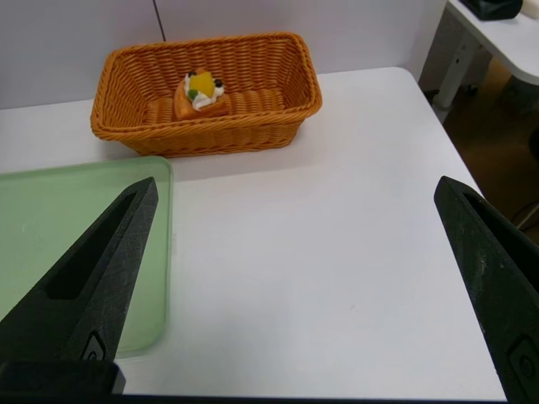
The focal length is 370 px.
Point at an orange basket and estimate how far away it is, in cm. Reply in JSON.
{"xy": [261, 63], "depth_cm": 57.4}
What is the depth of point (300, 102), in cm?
50.7
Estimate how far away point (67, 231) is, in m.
0.46
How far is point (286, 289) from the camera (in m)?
0.41
